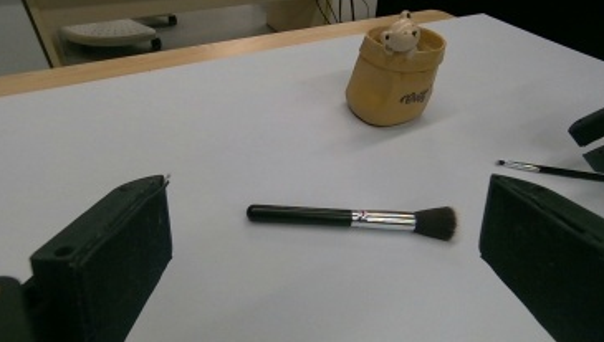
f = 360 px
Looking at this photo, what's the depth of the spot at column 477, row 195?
29.7 cm
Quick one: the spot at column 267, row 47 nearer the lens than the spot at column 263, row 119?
no
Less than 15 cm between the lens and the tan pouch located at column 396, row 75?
no
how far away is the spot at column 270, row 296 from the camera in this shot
21.5 cm
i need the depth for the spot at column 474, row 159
33.3 cm
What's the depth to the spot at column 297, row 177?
29.6 cm
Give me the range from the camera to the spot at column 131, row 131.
32.4 cm
